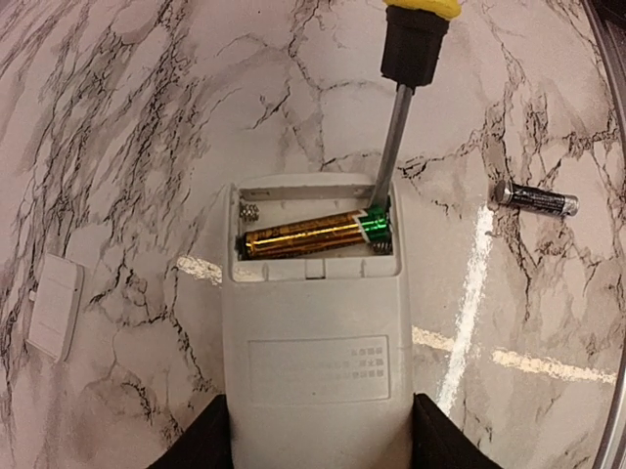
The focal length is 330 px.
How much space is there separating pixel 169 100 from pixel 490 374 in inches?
7.81

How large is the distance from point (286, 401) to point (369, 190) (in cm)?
6.6

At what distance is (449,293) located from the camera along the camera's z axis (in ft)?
0.395

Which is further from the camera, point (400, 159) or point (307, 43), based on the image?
point (307, 43)

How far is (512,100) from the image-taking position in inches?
5.60

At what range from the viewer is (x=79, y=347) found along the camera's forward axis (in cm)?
12.1

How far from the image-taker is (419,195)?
0.430 ft

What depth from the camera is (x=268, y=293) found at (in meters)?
0.088

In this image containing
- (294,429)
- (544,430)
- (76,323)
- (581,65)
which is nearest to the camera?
(294,429)

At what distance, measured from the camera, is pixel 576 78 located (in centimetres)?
14.6

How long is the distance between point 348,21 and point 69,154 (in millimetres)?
178

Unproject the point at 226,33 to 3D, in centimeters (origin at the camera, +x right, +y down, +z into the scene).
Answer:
(-5.4, -12.2, 16.3)

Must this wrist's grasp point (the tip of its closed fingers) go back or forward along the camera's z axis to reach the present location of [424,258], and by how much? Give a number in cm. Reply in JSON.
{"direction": "forward", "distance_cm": 3.1}

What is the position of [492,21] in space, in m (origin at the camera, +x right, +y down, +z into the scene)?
(0.111, -0.140, 0.159)

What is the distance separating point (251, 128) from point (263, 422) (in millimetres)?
120

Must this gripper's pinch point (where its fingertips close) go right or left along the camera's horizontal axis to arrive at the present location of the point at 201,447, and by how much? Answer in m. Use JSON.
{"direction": "left", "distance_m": 0.029}

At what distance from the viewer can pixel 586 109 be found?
14.0cm

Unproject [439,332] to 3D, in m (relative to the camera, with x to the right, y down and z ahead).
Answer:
(0.046, 0.035, 0.117)

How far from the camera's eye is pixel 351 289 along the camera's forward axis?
8.8 cm

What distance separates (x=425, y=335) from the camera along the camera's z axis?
0.117 metres

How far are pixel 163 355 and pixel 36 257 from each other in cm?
9.9

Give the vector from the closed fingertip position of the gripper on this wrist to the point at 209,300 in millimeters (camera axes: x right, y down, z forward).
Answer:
(-44, -30, 32)

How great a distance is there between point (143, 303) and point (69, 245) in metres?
0.057

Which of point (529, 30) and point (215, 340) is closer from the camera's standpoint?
point (215, 340)

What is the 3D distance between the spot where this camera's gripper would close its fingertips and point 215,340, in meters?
0.052

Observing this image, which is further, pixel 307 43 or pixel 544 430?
pixel 307 43

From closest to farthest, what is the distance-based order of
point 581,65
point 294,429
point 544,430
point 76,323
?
point 294,429 < point 544,430 < point 76,323 < point 581,65
